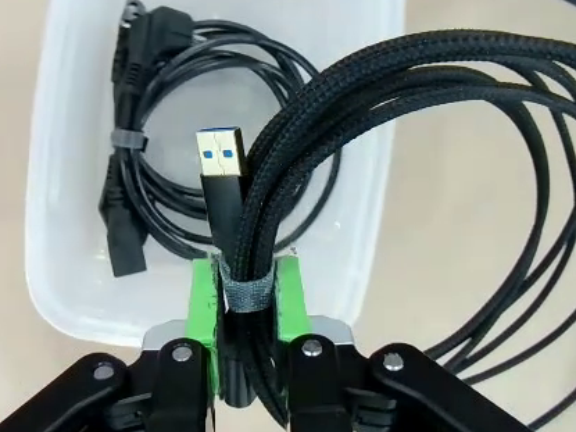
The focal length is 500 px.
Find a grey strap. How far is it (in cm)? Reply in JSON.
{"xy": [122, 138], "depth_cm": 31.2}
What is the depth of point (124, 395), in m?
0.098
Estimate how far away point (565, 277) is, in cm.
50.5
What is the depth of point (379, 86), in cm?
12.9
